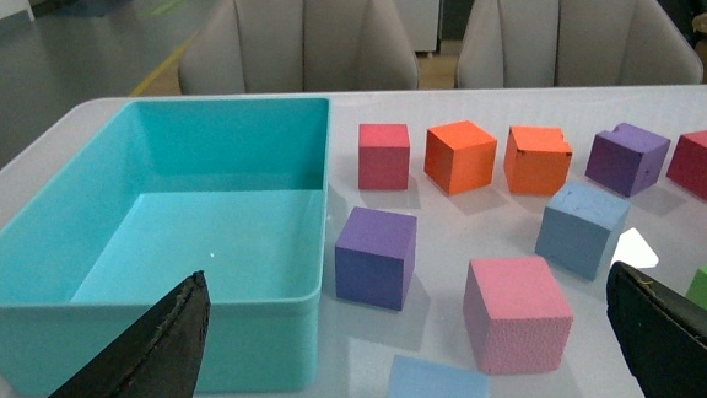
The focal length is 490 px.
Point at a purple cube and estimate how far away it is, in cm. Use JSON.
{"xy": [629, 154], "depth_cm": 54.7}
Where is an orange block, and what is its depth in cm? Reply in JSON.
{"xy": [460, 150], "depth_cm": 54.5}
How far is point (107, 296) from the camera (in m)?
0.439
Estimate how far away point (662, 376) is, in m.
0.084
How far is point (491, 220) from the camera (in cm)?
53.6
